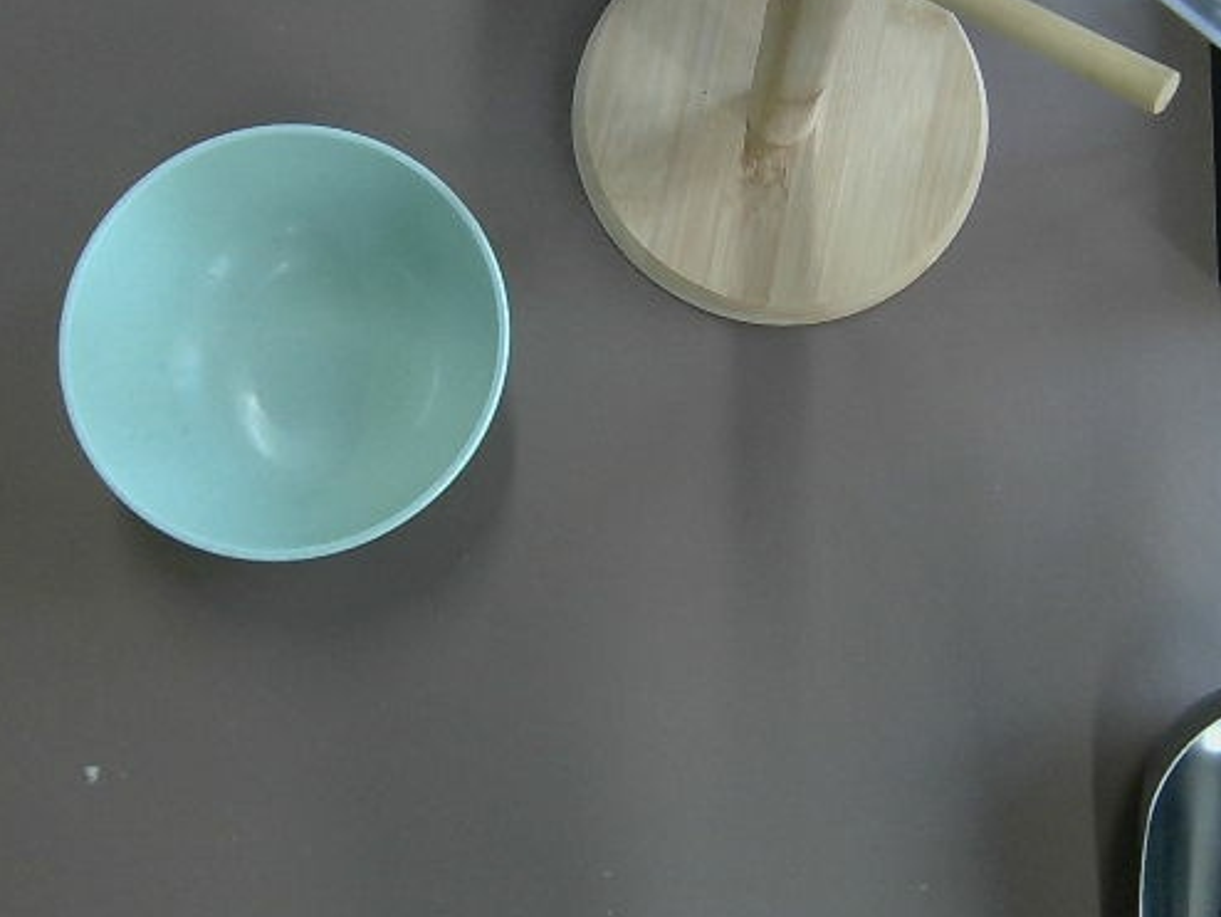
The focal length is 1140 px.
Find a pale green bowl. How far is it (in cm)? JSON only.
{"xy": [287, 320], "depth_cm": 39.0}
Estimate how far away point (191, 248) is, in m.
0.368
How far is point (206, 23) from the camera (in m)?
0.417
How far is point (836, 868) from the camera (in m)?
0.384
